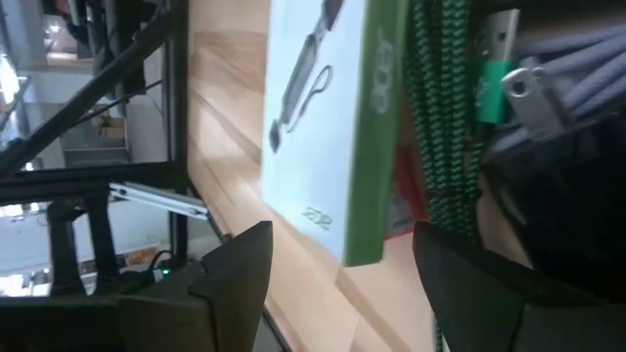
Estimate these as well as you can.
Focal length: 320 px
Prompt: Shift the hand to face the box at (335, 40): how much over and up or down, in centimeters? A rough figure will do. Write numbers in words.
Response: Left zero centimetres, up six centimetres

